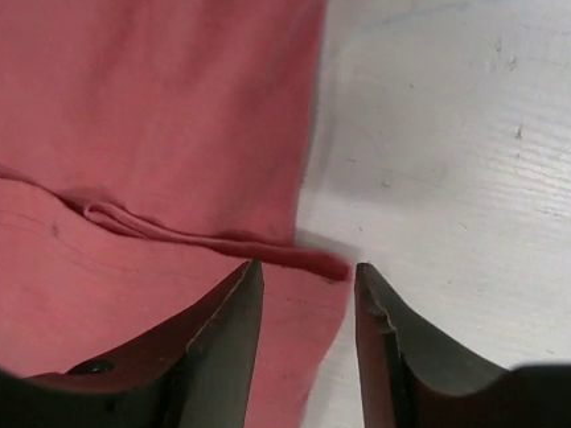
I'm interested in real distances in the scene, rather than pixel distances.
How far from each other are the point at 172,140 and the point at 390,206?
83 mm

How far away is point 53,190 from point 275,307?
0.104 m

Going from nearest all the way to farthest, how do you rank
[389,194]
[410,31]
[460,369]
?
1. [460,369]
2. [410,31]
3. [389,194]

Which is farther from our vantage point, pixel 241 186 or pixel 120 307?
pixel 120 307

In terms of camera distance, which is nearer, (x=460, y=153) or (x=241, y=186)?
(x=460, y=153)

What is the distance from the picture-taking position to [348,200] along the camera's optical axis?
191 mm

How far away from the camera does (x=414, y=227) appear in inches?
7.42

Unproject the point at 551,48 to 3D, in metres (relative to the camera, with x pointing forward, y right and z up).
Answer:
(0.149, 0.080, 0.050)

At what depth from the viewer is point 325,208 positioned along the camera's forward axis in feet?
0.642

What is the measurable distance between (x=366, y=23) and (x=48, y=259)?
0.553 ft

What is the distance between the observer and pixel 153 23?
180mm

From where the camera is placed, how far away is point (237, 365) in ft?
0.391

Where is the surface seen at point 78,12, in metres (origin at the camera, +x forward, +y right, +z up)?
(0.188, -0.072, 0.071)

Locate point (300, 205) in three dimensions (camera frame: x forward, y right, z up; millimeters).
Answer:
(198, 6, 3)

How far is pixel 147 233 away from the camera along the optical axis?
21.0cm

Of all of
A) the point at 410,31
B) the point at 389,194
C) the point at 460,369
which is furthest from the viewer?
the point at 389,194

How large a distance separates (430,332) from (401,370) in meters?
0.019

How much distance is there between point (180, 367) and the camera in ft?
0.255

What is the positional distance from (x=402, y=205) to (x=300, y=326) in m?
0.068

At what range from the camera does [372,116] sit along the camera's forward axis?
0.574 ft

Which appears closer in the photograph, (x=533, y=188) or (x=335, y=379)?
(x=533, y=188)

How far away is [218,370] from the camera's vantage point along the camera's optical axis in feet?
0.323

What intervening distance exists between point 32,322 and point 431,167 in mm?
197
